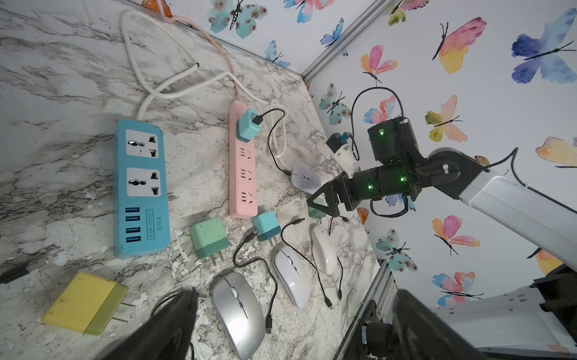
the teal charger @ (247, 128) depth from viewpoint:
362 millimeters
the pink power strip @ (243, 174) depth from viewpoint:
366 millimeters
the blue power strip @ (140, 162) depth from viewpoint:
251 millimeters
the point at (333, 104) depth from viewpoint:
788 millimeters
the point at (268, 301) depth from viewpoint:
349 millimeters
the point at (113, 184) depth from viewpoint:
248 millimeters
